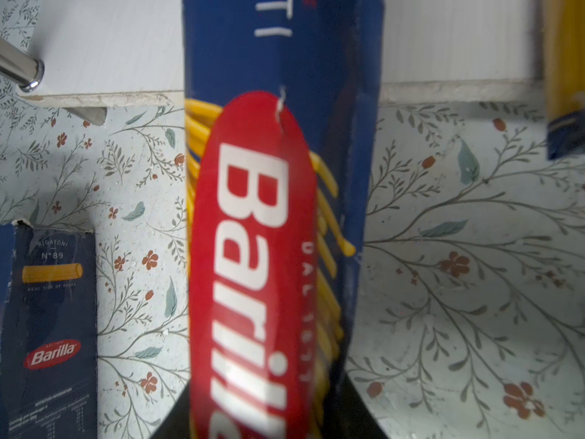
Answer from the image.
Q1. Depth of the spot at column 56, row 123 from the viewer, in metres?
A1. Approximately 0.275 m

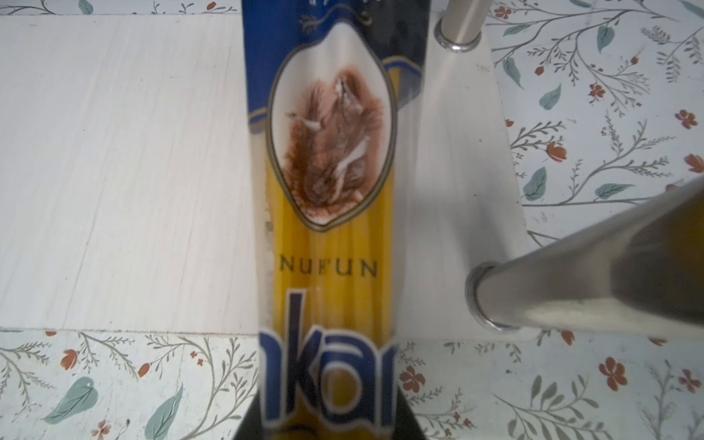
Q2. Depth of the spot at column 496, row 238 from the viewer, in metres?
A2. Approximately 0.162 m

